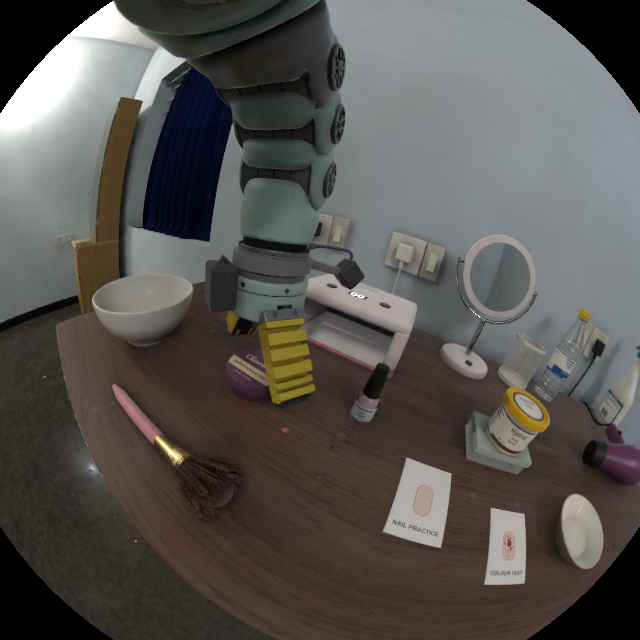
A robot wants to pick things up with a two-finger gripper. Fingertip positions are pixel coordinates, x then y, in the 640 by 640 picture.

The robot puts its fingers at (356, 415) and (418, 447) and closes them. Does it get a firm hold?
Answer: No

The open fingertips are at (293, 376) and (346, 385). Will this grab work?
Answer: No

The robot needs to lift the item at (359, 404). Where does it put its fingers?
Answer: [[353, 385], [389, 400]]

